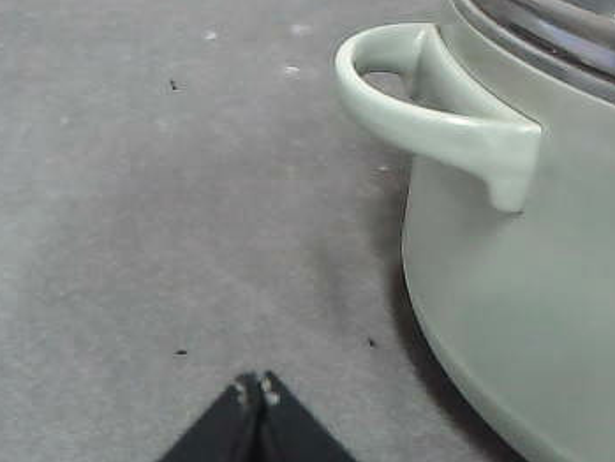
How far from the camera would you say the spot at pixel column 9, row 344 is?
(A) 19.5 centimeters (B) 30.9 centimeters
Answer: B
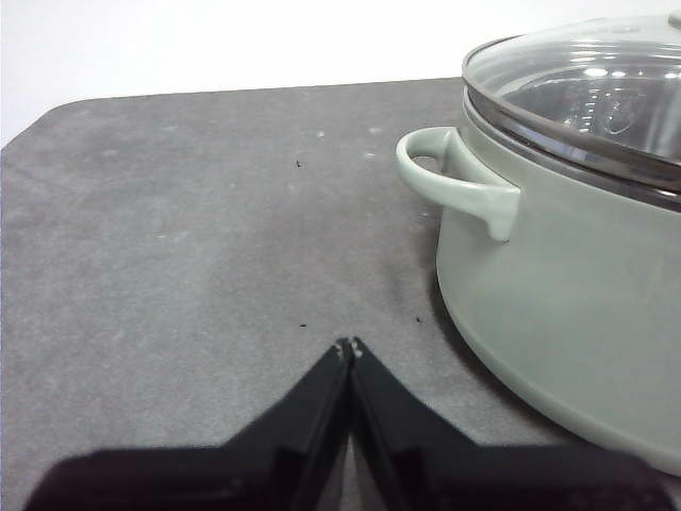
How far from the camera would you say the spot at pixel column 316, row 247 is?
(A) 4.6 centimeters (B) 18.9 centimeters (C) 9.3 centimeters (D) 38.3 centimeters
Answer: D
